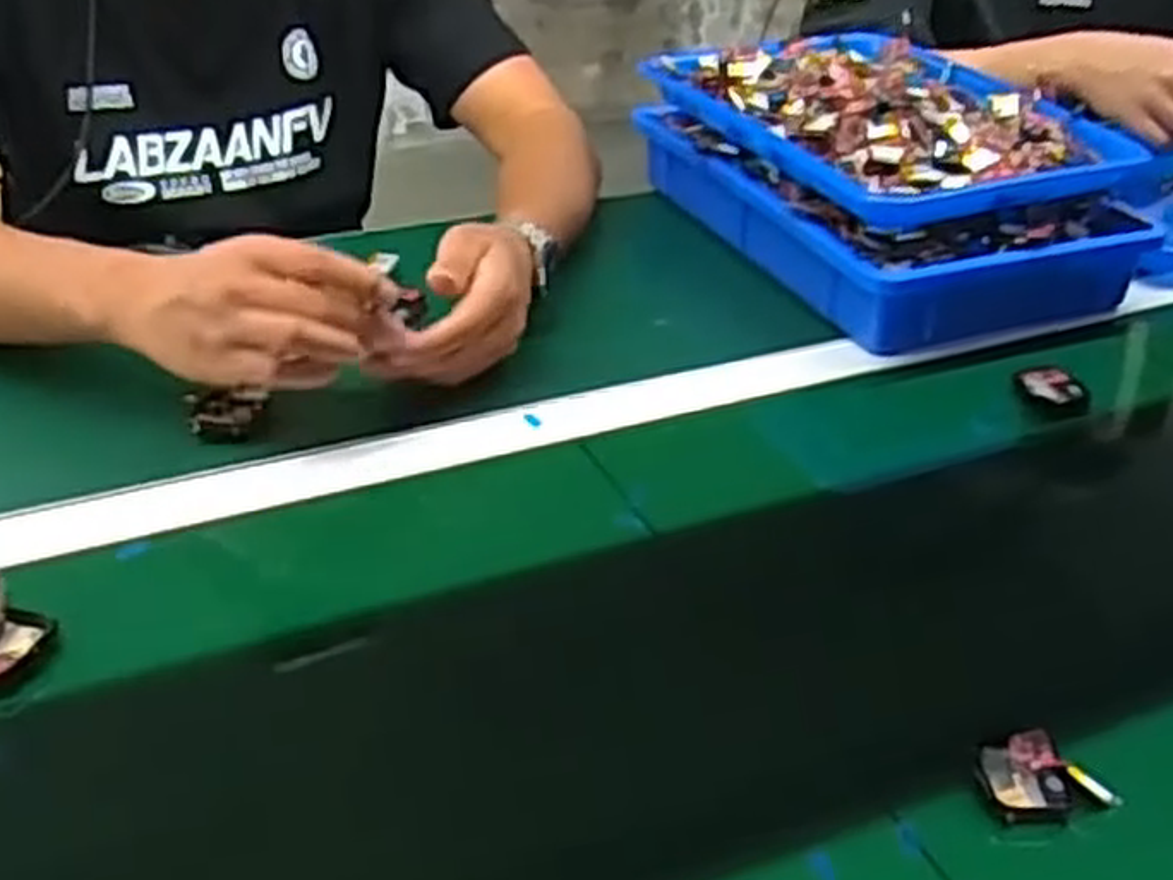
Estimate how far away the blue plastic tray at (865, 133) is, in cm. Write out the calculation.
Edge pixels: (643, 65), (1150, 159)
Real size ≈ 38.3 cm
Apparent size = √((1150 - 643)² + (159 - 65)²) = 516 px
Focal length ≈ 1230 px
Distance from the camera = focal length × real size / apparent size = 1230 × 38.3 / 516 = 91.3 cm
